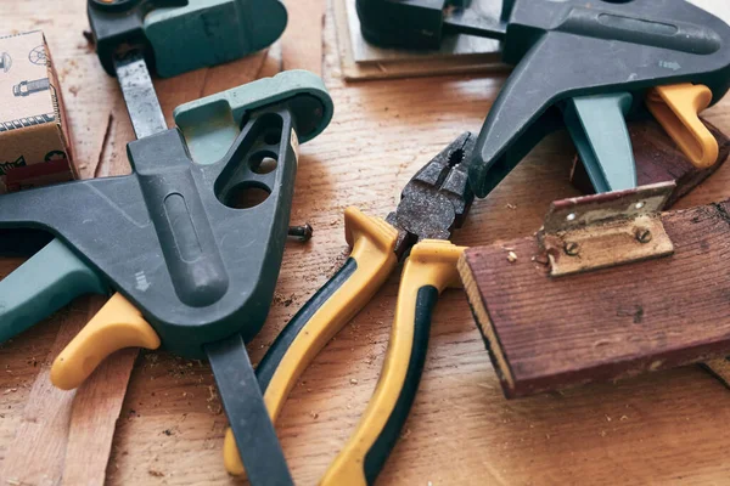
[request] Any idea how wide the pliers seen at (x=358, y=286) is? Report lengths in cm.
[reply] Around 4.8 centimetres.
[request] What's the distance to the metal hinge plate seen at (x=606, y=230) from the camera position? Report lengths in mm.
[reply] Around 422 millimetres.
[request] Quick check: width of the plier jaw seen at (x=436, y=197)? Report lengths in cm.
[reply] Around 3.0 centimetres.
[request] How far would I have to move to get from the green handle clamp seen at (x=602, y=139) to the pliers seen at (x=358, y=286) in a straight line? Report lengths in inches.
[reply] Around 5.1 inches.
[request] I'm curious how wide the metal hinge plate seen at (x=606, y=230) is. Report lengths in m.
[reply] Around 0.029 metres.
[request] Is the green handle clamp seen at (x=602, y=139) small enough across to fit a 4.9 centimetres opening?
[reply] Yes.
